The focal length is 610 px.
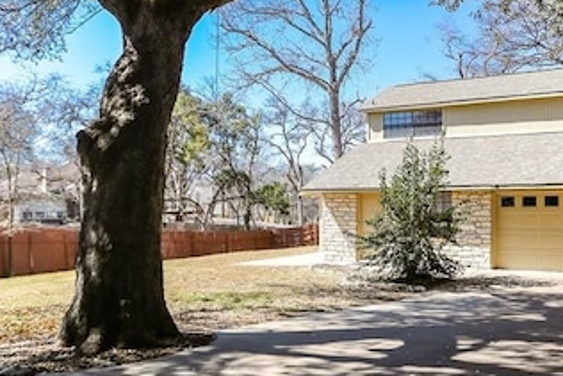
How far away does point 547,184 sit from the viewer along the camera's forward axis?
1401 cm

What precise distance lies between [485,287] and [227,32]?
19947mm

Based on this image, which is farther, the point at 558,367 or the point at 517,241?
the point at 517,241

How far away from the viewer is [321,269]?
16606mm

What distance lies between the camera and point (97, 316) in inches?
268

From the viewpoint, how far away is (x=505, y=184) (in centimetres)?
1490

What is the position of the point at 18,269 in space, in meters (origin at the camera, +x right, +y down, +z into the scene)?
(-7.23, 2.37, 18.63)

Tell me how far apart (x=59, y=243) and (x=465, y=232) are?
12391 mm

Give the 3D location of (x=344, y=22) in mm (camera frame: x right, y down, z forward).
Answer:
(3222, -8112, 30293)

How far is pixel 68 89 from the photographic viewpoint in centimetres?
2833

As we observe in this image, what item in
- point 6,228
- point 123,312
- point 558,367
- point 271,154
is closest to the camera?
point 558,367

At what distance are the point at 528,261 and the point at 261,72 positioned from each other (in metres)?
18.9

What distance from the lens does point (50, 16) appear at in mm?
11208

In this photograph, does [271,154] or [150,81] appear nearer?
[150,81]

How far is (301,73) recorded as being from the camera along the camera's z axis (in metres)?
31.0

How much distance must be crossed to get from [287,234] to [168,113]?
2523 centimetres

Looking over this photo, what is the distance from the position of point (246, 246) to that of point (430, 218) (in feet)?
57.1

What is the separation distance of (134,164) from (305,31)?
2475 cm

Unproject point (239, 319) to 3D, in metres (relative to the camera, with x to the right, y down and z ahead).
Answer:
(-0.56, 1.88, 8.77)

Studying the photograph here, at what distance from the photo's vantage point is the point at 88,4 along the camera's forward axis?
11577 millimetres

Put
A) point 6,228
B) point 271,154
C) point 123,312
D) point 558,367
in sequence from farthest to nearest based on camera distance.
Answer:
point 271,154, point 6,228, point 123,312, point 558,367

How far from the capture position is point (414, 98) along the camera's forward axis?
19871 millimetres
